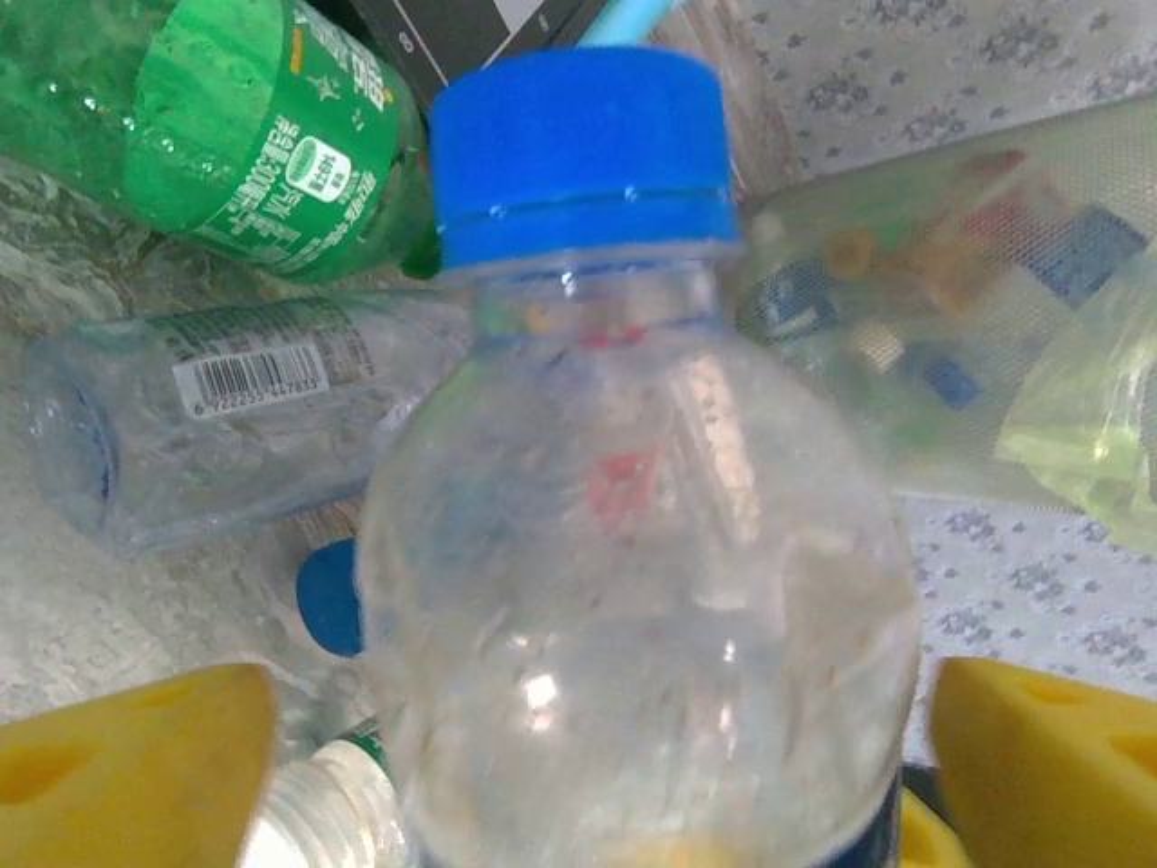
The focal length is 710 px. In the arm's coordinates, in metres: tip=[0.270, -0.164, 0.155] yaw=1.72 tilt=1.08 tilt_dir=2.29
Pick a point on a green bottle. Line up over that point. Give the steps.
Green bottle: pixel (217, 127)
Going straight down, the gripper lands at: (597, 702)
Offset right in the picture: about -0.008 m
Offset up in the picture: about 0.096 m
Picture right, in the arm's axes = (cos(yaw), sin(yaw)) = (cos(1.72), sin(1.72)) = (-0.149, 0.989)
Picture up, in the arm's axes = (-sin(yaw), cos(yaw)) = (-0.989, -0.149)
Move = offset right * picture right + offset up * picture up = -0.008 * (-0.149, 0.989) + 0.096 * (-0.989, -0.149) = (-0.094, -0.022) m
Target = tip + move = (0.270, -0.164) + (-0.094, -0.022) = (0.176, -0.186) m
Length of the move = sqrt((-0.094)^2 + (-0.022)^2) = 0.097 m
Already lined up (within 0.02 m)? 0.097 >= 0.02, so no
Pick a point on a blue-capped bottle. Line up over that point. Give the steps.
Blue-capped bottle: pixel (624, 597)
Going straight down, the gripper lands at: (597, 702)
Offset right in the picture: about -0.010 m, after correcting for the viewing angle (in raw pixels, the point is right of the landing spot)
Offset up in the picture: about 0.016 m
Picture right, in the arm's axes = (cos(yaw), sin(yaw)) = (cos(1.72), sin(1.72)) = (-0.149, 0.989)
Picture up, in the arm's axes = (-sin(yaw), cos(yaw)) = (-0.989, -0.149)
Move = offset right * picture right + offset up * picture up = -0.010 * (-0.149, 0.989) + 0.016 * (-0.989, -0.149) = (-0.014, -0.012) m
Target = tip + move = (0.270, -0.164) + (-0.014, -0.012) = (0.256, -0.176) m
Length of the move = sqrt((-0.014)^2 + (-0.012)^2) = 0.018 m
Already lined up (within 0.02 m)? 0.018 < 0.02, so yes
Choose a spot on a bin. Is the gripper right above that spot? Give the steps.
Bin: pixel (1013, 199)
Going straight down, the gripper lands at: (597, 702)
Offset right in the picture: about 0.333 m
Offset up in the picture: about 0.167 m
Picture right, in the arm's axes = (cos(yaw), sin(yaw)) = (cos(1.72), sin(1.72)) = (-0.149, 0.989)
Picture up, in the arm's axes = (-sin(yaw), cos(yaw)) = (-0.989, -0.149)
Move = offset right * picture right + offset up * picture up = 0.333 * (-0.149, 0.989) + 0.167 * (-0.989, -0.149) = (-0.215, 0.304) m
Target = tip + move = (0.270, -0.164) + (-0.215, 0.304) = (0.055, 0.140) m
Length of the move = sqrt((-0.215)^2 + 0.304^2) = 0.372 m
Lined up (within 0.02 m)? 0.372 >= 0.02, so no
